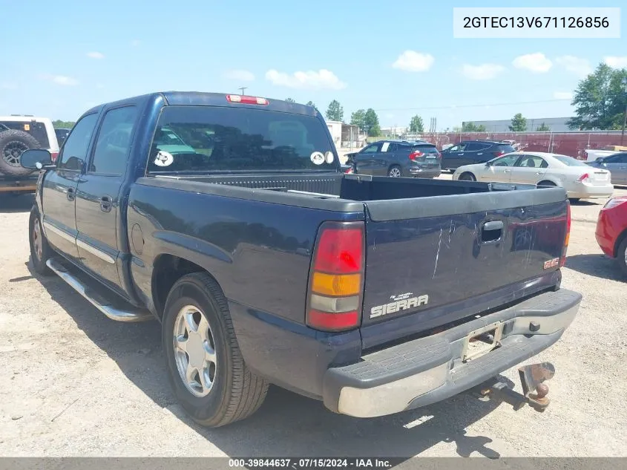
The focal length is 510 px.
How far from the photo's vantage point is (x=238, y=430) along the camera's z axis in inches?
117

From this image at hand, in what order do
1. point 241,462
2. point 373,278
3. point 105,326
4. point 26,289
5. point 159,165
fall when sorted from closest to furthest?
1. point 373,278
2. point 241,462
3. point 159,165
4. point 105,326
5. point 26,289

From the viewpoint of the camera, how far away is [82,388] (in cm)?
344

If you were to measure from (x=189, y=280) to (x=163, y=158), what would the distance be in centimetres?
117

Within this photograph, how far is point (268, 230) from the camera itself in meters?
2.36

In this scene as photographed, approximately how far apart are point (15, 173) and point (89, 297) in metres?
7.38

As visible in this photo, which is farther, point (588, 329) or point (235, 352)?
point (588, 329)

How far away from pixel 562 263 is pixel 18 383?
3.77 metres

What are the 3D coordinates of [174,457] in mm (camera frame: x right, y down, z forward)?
(-752, 1196, 2725)

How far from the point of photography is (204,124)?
386 centimetres

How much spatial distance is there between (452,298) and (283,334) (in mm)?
912

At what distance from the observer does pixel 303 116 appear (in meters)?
4.52

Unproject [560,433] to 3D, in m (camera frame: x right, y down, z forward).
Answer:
(1.48, 1.19, 3.03)

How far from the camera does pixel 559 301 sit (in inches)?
123

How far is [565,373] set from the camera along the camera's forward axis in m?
3.78

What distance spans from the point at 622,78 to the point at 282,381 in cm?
7730

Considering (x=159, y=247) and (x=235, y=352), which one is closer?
(x=235, y=352)

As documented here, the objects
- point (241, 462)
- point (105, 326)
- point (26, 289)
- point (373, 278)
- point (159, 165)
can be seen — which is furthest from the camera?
point (26, 289)

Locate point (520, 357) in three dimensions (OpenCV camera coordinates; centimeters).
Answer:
(114, 67, 278)

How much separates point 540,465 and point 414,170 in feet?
52.3

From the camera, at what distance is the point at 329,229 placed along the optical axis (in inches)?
84.0

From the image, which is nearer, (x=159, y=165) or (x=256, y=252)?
(x=256, y=252)

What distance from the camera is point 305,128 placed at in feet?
14.8
